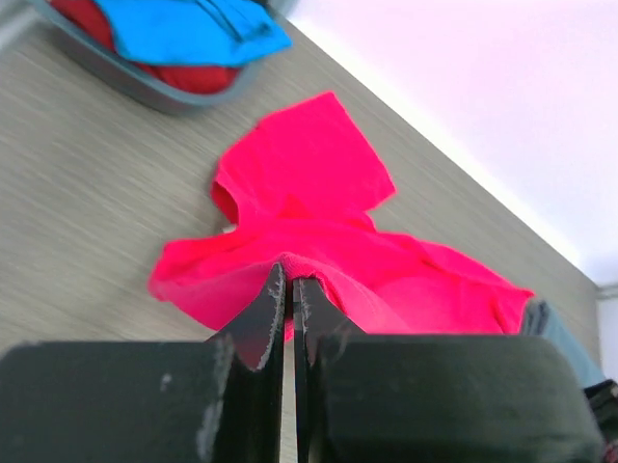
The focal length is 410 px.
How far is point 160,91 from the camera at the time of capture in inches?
15.65

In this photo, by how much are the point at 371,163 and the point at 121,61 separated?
36.4 cm

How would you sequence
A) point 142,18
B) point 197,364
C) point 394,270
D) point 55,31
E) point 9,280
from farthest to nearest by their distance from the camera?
1. point 394,270
2. point 55,31
3. point 142,18
4. point 9,280
5. point 197,364

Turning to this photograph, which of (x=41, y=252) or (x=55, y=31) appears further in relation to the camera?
(x=55, y=31)

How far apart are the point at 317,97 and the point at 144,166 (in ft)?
0.976

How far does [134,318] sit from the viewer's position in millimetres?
389

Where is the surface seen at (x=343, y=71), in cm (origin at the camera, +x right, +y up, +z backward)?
(5.8, 27.1, -68.7)

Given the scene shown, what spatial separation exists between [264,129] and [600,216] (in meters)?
0.680

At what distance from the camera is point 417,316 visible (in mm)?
557

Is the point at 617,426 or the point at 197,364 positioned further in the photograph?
the point at 617,426

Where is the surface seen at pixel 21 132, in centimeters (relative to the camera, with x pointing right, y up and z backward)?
(-28.0, 9.6, -38.7)

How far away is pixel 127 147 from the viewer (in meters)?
0.440

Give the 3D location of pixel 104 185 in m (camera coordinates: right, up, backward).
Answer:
(-0.211, 0.048, -0.414)

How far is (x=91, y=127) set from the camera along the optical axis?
1.397 feet

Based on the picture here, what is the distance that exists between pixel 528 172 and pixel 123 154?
694mm

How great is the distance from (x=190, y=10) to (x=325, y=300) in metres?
0.436

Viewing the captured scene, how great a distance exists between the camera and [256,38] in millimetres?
479

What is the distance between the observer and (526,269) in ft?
2.578

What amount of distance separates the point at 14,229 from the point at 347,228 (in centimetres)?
36.1

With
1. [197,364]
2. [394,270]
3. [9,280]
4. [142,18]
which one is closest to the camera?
[197,364]

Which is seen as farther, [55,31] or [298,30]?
[298,30]

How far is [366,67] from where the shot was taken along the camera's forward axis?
0.695 m

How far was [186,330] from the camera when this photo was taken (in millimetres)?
412
